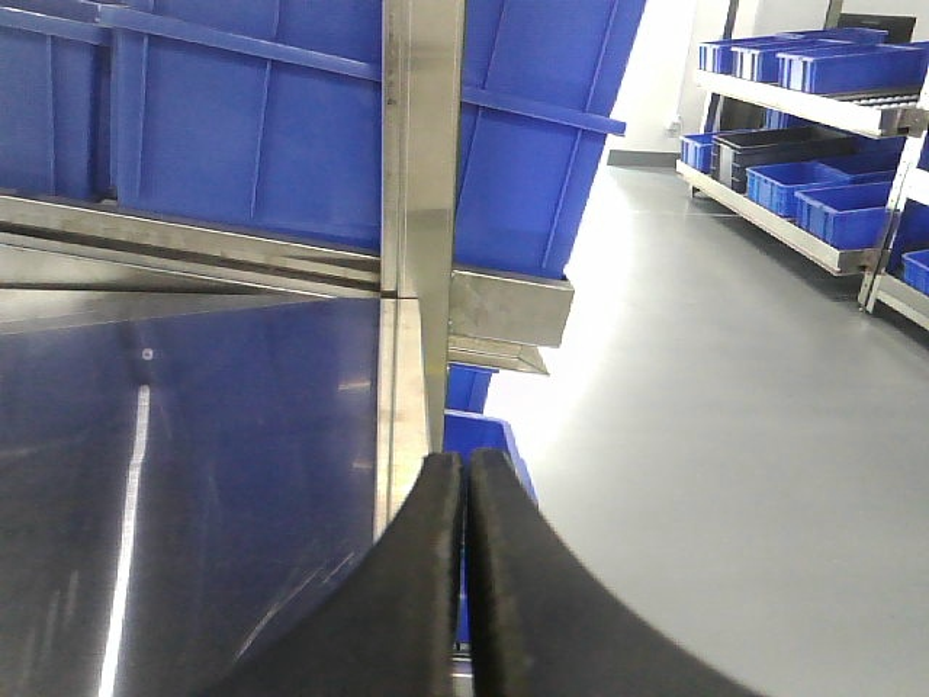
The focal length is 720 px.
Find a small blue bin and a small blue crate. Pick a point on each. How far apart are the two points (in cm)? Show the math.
Small blue bin: pixel (52, 47), depth ~ 63.3 cm
Small blue crate: pixel (846, 217), depth ~ 288.0 cm
Gap in the image plane ~ 187.7 cm
Depth gap = 288.0 - 63.3 = 224.7 cm
Straight-line distance = sqrt(gap in the image plane**2 + depth gap**2) = sqrt(187.7**2 + 224.7**2) = 292.8 cm
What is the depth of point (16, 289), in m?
0.622
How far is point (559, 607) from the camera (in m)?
0.073
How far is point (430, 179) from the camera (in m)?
0.613
